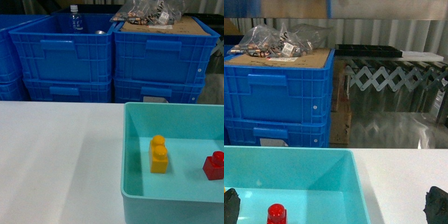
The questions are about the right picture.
The fingertips would draw level with the red block @ [276, 223] after a forward move of 15.6 cm.
Compared with the fingertips, the red block @ [276, 223] sits off to the side by 6.1 cm left.
Seen from the wrist camera, the red block @ [276, 223] sits off the gripper axis vertically, at 21.7 cm down.
